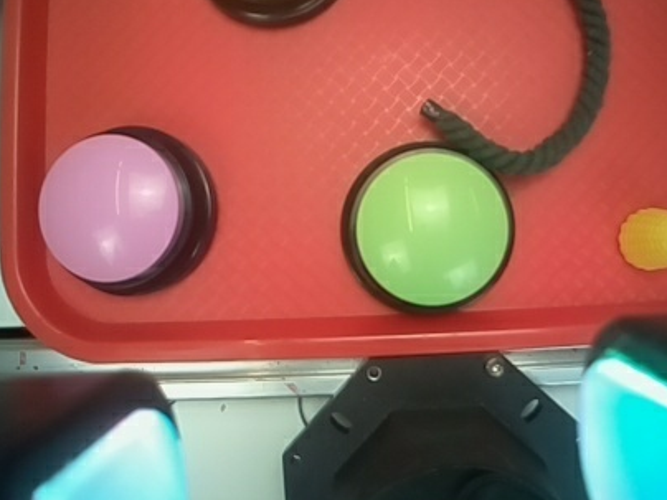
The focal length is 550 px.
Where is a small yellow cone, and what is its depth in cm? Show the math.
Location: (659, 238)
Endpoints: (659, 208), (659, 269)
Apparent span = 269 - 208 = 61 px
Actual span ≈ 3.1 cm
Depth = focal length · actual span / apparent span = 550 · 3.1 / 61 = 28.0 cm
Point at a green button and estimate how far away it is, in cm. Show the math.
Location: (428, 226)
Endpoints: (344, 228), (512, 228)
Apparent span = 512 - 344 = 168 px
Actual span ≈ 8.0 cm
Depth = focal length · actual span / apparent span = 550 · 8.0 / 168 = 26.2 cm
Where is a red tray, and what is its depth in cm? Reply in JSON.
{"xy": [104, 22], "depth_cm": 28.8}
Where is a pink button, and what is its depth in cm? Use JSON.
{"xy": [113, 210], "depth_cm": 24.4}
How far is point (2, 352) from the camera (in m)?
0.290
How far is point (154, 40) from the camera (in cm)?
28.8
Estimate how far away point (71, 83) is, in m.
0.286
